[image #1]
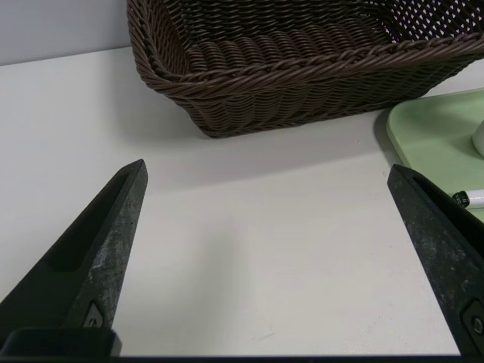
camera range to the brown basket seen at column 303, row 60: 218 millimeters
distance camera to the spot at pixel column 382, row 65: 218 millimeters
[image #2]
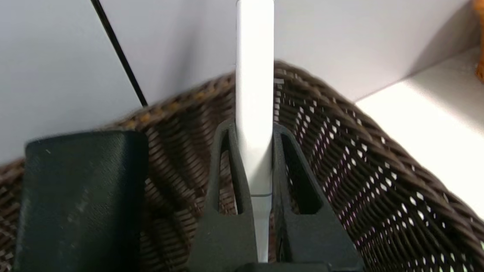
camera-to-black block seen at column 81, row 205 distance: 140 millimeters
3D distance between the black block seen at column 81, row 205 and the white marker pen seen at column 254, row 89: 109 millimeters
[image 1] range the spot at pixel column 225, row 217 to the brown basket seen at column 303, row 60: 133 millimeters
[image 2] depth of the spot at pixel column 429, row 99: 325 millimeters
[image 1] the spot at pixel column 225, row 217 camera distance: 268 millimeters
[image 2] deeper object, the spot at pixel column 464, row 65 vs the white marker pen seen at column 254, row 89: the spot at pixel column 464, row 65
